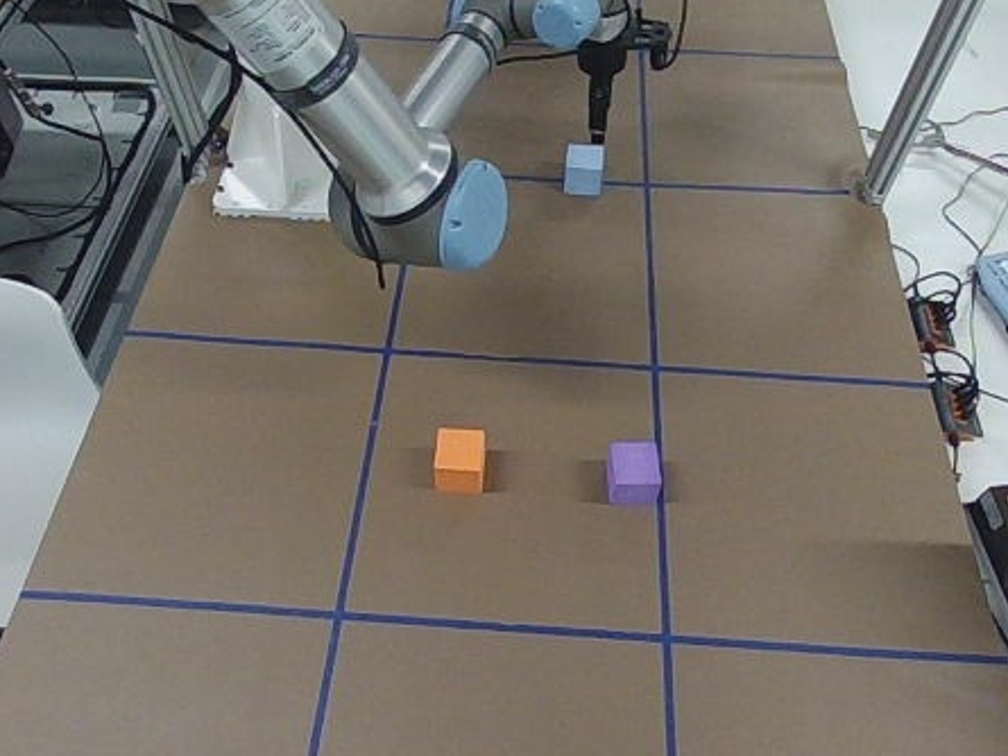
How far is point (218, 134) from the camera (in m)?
1.425
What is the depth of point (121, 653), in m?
0.993
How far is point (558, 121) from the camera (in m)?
1.558
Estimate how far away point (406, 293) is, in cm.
131.1
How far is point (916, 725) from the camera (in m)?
0.944
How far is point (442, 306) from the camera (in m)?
1.301
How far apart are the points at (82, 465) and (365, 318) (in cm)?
44.5
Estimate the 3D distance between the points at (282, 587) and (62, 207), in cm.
189.2
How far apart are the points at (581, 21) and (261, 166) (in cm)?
65.4
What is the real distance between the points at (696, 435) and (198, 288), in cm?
79.4
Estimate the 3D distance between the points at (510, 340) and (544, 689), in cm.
51.1
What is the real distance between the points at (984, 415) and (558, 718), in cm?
83.4
